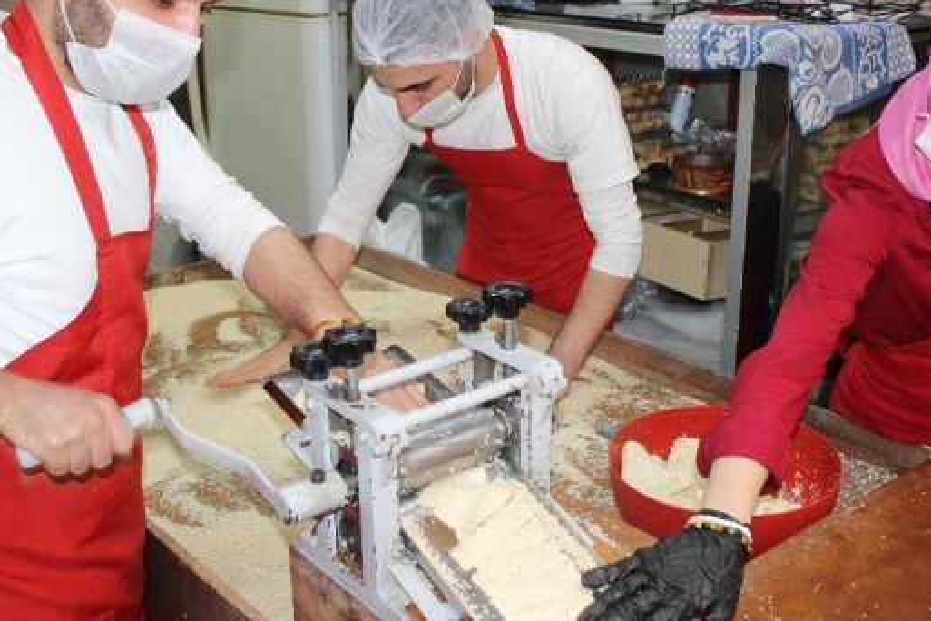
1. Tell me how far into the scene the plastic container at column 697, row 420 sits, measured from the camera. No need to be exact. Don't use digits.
One hundred ninety-one centimetres
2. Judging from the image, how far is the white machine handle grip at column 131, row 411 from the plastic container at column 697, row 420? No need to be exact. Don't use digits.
Seventy-one centimetres
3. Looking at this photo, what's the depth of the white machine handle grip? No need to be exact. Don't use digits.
One hundred fifty-four centimetres
